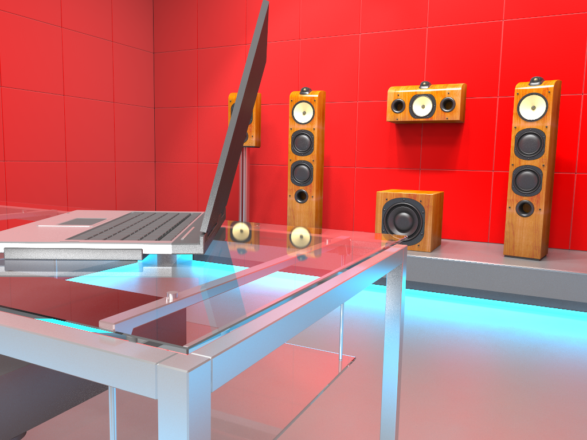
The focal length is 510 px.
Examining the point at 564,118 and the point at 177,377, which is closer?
the point at 177,377

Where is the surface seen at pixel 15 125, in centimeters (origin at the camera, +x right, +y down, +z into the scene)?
(-193, -66, 353)

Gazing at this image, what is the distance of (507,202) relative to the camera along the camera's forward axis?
9.85ft

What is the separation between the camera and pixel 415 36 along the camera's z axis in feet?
11.9

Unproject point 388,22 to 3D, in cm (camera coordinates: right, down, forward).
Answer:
(70, -145, 371)

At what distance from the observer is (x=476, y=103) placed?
350 cm

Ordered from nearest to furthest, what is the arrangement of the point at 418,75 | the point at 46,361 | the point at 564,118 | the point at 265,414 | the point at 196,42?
the point at 46,361, the point at 265,414, the point at 564,118, the point at 418,75, the point at 196,42

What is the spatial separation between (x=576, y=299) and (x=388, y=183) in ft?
5.14

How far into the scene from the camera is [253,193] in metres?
4.37

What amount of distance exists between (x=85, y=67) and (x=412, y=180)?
2.70 m

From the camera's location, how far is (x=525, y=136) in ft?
9.55

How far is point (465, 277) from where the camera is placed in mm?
2879

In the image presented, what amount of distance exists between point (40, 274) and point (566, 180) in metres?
3.47

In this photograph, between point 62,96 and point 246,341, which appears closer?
point 246,341

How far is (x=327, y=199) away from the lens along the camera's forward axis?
407cm

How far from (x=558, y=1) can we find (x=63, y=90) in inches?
138

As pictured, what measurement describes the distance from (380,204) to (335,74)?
1.26m

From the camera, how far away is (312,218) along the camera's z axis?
3.55m

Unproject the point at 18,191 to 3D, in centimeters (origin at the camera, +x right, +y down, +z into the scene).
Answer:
(-194, -20, 359)

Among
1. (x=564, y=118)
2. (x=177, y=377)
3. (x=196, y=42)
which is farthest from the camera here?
(x=196, y=42)

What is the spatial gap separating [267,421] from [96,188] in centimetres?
395

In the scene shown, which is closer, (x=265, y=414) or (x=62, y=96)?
(x=265, y=414)

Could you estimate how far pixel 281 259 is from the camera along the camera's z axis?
591 mm
